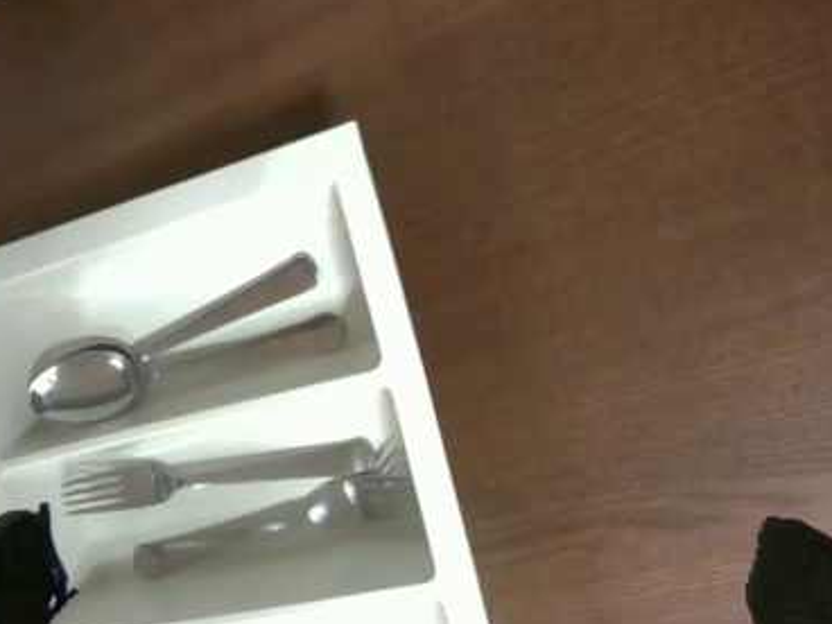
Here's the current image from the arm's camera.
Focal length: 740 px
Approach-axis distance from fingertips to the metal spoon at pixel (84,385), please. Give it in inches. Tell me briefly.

About 11.3in.

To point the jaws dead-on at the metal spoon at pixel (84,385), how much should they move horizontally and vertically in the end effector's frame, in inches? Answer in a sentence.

Shift 7.2in to the left and 6.3in down.

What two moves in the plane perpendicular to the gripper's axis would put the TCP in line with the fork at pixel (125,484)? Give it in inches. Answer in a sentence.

Go 6.4in to the left and 8.5in down.

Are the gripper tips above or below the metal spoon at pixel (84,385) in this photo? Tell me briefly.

The gripper tips appear below the metal spoon at pixel (84,385) in the photo.

